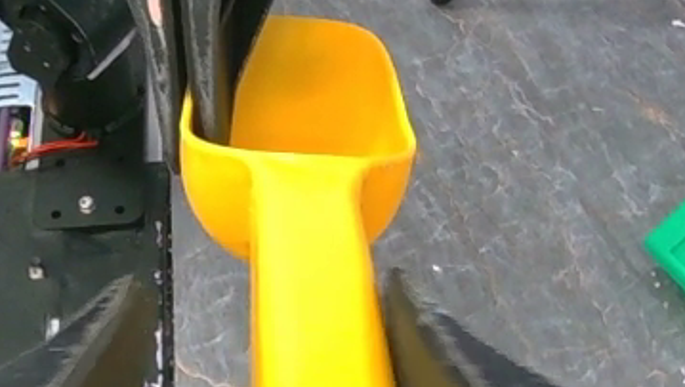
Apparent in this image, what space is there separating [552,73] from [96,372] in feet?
1.787

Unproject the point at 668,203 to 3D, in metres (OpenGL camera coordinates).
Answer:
(0.207, -0.006, -0.545)

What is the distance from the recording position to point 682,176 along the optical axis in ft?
1.827

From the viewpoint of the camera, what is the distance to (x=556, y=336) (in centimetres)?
48.8

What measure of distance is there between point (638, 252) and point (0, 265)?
1.285 feet

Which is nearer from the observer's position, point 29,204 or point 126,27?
point 126,27

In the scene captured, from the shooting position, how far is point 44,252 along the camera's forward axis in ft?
1.632

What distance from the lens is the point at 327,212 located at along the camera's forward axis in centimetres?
16.4

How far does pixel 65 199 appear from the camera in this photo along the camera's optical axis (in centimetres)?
51.3

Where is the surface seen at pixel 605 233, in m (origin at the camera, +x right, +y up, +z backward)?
(0.163, -0.025, -0.529)

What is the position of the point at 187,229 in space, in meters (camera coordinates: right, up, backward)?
(-0.098, -0.023, -0.516)

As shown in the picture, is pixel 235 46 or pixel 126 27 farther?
pixel 126 27

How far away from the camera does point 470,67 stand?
1.978ft

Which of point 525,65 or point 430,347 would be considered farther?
point 525,65

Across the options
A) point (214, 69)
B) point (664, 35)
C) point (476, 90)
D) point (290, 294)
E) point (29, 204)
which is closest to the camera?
point (290, 294)

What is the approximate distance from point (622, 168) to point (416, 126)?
0.137m

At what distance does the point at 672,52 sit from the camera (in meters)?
0.620

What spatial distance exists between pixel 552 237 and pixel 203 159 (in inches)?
14.75

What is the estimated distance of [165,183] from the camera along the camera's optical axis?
0.532m

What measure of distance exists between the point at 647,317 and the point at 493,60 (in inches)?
8.43

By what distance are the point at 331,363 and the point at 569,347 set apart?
38.3 centimetres

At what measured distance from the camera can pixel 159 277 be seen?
1.619 feet

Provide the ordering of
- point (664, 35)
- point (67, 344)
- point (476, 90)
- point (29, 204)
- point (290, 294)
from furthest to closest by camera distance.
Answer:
1. point (664, 35)
2. point (476, 90)
3. point (29, 204)
4. point (290, 294)
5. point (67, 344)
